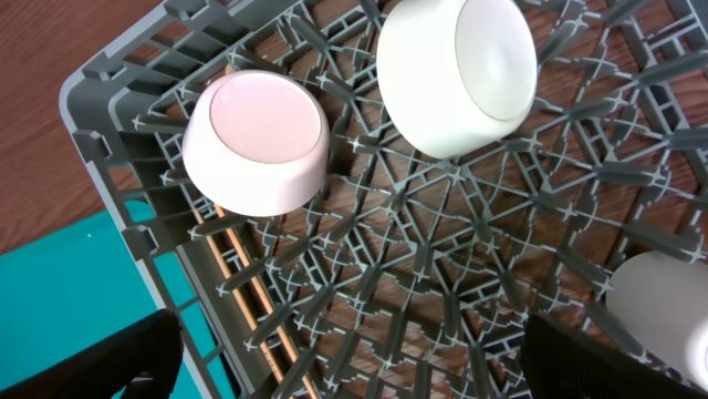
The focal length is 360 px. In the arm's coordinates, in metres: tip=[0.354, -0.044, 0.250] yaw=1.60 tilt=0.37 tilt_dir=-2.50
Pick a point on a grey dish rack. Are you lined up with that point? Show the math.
Grey dish rack: pixel (458, 253)
Where the gripper would land: (411, 203)
Error right in the image ~ 0.044 m
Error up in the image ~ -0.045 m
Image right, in the arm's axes = (cos(yaw), sin(yaw)) = (cos(1.60), sin(1.60)) = (-0.029, 1.000)
Image up, in the arm's axes = (-sin(yaw), cos(yaw)) = (-1.000, -0.029)
Move = error right * image right + error up * image up = 0.044 * (-0.029, 1.000) + (-0.045) * (-1.000, -0.029) = (0.044, 0.045) m
Target = tip + move = (0.354, -0.044) + (0.044, 0.045) = (0.398, 0.001) m
Length of the move = sqrt(0.044**2 + 0.045**2) = 0.063 m
Lined up (within 0.02 m)? 0.063 >= 0.02, so no
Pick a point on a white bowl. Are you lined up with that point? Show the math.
White bowl: pixel (456, 51)
Where the gripper would land: (411, 203)
Error right in the image ~ 0.031 m
Error up in the image ~ 0.103 m
Image right, in the arm's axes = (cos(yaw), sin(yaw)) = (cos(1.60), sin(1.60)) = (-0.029, 1.000)
Image up, in the arm's axes = (-sin(yaw), cos(yaw)) = (-1.000, -0.029)
Move = error right * image right + error up * image up = 0.031 * (-0.029, 1.000) + 0.103 * (-1.000, -0.029) = (-0.104, 0.028) m
Target = tip + move = (0.354, -0.044) + (-0.104, 0.028) = (0.250, -0.016) m
Length of the move = sqrt((-0.104)**2 + 0.028**2) = 0.108 m
Lined up (within 0.02 m)? 0.108 >= 0.02, so no
